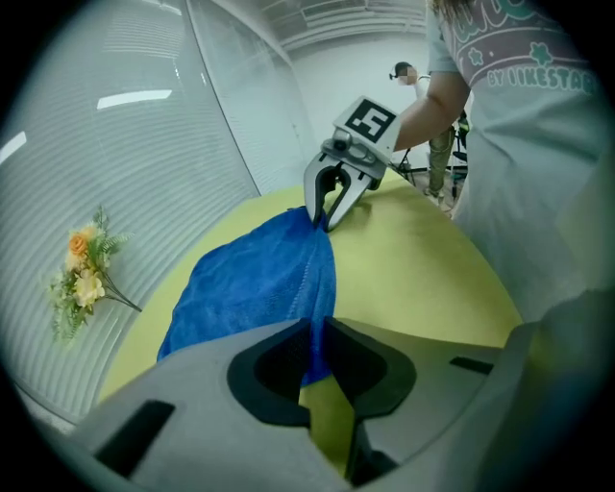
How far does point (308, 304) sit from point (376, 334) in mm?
70

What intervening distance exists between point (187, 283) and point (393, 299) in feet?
1.034

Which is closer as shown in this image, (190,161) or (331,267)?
(331,267)

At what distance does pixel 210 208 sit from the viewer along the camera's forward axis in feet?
1.519

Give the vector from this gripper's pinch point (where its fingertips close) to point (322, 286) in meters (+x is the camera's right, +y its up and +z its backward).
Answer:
(0.002, 0.013, -0.030)

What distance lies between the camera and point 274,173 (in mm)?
894

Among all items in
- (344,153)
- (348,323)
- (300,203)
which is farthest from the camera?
(300,203)

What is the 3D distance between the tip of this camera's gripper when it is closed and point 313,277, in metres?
0.044

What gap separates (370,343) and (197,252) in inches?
16.92

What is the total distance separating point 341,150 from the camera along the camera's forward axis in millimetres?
179

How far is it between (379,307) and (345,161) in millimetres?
191

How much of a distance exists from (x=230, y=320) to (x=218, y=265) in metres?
0.100

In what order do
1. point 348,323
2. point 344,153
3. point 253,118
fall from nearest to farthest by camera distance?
1. point 348,323
2. point 344,153
3. point 253,118

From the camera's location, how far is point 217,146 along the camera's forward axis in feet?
1.552

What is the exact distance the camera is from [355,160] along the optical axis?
188 millimetres

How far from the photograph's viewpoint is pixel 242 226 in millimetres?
362

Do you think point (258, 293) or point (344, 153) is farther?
point (344, 153)

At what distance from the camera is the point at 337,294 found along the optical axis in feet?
0.440

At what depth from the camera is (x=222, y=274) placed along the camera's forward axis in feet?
0.585

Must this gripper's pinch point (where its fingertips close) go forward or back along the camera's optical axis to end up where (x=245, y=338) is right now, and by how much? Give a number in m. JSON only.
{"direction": "back", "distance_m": 0.041}

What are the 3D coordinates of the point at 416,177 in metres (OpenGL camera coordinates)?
(2.009, 1.323, -2.302)

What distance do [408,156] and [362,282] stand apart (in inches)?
134.85

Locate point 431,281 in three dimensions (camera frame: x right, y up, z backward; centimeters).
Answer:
(10.9, -3.3, -10.9)

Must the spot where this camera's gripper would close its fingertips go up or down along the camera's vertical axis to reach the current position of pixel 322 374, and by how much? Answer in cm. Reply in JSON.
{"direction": "down", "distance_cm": 5.2}

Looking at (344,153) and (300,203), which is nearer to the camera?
(344,153)

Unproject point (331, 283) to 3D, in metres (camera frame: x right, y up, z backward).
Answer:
(0.019, -0.039, -0.143)

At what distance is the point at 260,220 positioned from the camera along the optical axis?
1.149 feet
